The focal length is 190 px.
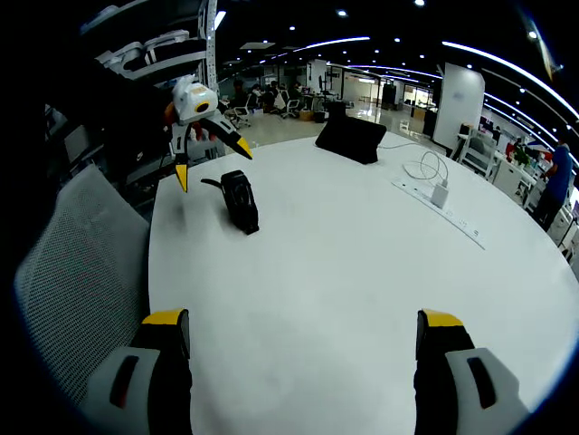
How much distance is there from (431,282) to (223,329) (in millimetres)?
293

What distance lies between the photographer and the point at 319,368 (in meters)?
0.158

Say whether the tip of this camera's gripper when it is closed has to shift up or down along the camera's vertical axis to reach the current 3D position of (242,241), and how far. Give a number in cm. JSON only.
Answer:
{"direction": "up", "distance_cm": 3.1}

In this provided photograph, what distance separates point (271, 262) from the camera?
0.271m

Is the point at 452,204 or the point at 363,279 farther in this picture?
the point at 452,204

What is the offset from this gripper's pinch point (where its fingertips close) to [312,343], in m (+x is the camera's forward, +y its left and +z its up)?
(0.056, -0.013, -0.071)

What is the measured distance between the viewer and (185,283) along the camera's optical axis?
0.237 metres

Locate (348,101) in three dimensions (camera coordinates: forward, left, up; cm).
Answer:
(471.4, -152.9, 356.4)

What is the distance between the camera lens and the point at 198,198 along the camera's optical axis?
1.339 ft

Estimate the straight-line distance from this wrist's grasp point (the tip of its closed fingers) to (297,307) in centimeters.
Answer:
10.0

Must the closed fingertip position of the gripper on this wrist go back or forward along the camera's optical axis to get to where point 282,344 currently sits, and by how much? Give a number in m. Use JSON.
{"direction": "forward", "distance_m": 0.055}

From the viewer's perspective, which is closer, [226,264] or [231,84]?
[226,264]

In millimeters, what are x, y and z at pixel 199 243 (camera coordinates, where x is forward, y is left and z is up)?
(299, 167, -36)

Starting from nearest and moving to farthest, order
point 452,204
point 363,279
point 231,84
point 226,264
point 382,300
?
point 382,300 < point 363,279 < point 226,264 < point 452,204 < point 231,84

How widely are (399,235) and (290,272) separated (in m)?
0.201

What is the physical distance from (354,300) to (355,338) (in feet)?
0.168

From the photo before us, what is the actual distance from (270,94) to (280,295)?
5.826 metres

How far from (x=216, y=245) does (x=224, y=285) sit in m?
0.083

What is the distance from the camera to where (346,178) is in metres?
0.459

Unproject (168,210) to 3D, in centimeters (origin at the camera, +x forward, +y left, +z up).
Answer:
(37.8, 29.9, 2.7)

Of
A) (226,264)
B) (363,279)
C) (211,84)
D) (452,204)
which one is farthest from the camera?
(211,84)

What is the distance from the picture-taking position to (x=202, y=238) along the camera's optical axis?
1.008 feet

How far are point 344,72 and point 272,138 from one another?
396.3cm

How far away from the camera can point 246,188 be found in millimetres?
296

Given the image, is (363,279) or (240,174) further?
(240,174)

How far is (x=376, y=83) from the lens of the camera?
458.3 centimetres

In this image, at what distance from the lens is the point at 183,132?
0.271 m
